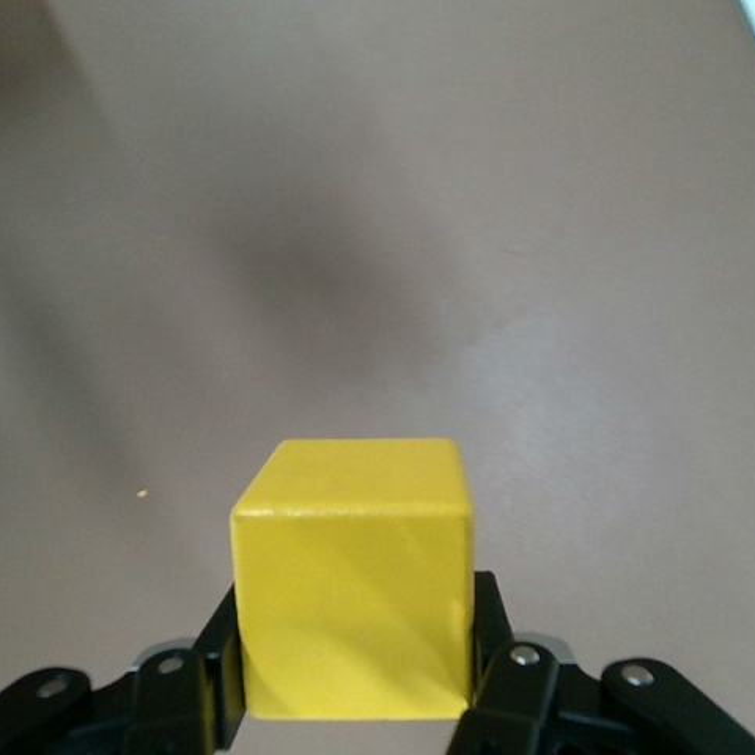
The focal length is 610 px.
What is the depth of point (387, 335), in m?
0.395
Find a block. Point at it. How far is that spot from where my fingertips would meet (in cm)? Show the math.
Where the fingertips would meet: at (364, 601), depth: about 16.4 cm
Block: at (354, 530), depth: about 12.4 cm
Forward = object depth - fingertip depth = 12.4 - 16.4 = -4.0 cm
Right of the fingertips: about 0.1 cm
Down from the fingertips: about -2.9 cm
Straight-line distance = sqrt(forward^2 + right^2 + down^2) = sqrt((-4.0)^2 + 0.1^2 + (-2.9)^2) = 4.9 cm
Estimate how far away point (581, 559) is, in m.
0.408
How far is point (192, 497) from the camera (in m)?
0.415
